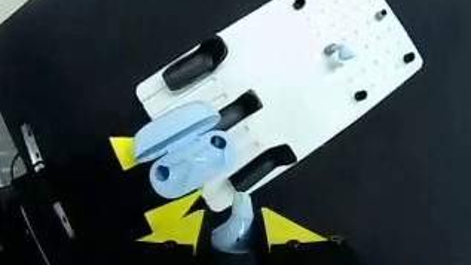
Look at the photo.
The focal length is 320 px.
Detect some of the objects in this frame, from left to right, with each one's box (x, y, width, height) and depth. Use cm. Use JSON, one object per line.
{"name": "light blue plastic part", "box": [132, 101, 101, 98], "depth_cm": 15.8}
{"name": "small gray plastic part", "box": [324, 43, 31, 24], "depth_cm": 32.7}

